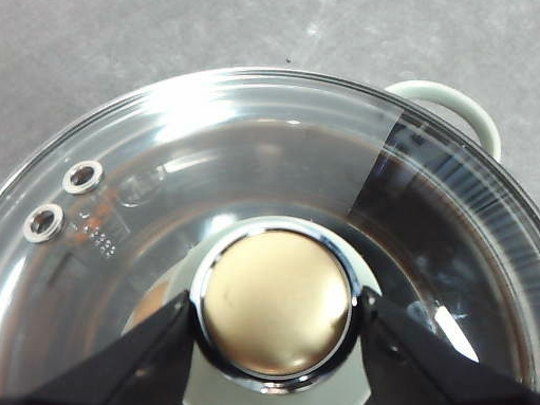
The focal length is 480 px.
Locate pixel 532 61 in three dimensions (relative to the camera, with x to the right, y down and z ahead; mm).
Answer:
(223, -120, 409)

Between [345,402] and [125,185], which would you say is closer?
[345,402]

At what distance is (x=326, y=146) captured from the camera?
23.2cm

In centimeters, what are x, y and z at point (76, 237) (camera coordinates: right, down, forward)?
(-8.4, 1.5, 20.9)

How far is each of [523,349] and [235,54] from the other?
1.034 feet

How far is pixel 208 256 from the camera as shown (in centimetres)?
12.6

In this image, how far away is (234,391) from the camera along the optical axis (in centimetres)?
13.5

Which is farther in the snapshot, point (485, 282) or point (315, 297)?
point (485, 282)

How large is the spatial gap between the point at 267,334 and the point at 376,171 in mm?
137

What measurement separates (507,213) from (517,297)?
0.036 m

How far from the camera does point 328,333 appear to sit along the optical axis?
11.6 cm

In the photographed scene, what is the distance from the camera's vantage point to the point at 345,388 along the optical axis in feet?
0.449

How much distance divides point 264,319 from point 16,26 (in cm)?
41.7

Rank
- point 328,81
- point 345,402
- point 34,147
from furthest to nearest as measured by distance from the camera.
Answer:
point 34,147 > point 328,81 > point 345,402

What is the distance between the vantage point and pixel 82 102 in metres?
0.389

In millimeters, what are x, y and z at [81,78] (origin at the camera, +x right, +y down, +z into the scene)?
(-154, -101, 398)

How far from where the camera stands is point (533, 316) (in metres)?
0.194

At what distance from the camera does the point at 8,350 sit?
0.620ft

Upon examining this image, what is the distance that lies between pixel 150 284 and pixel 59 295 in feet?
0.130

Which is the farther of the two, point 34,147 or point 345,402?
point 34,147

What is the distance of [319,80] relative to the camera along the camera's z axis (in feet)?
0.764

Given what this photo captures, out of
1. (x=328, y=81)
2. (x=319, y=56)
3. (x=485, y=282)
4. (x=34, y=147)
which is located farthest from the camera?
(x=319, y=56)

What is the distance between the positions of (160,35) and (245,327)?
36.1 centimetres
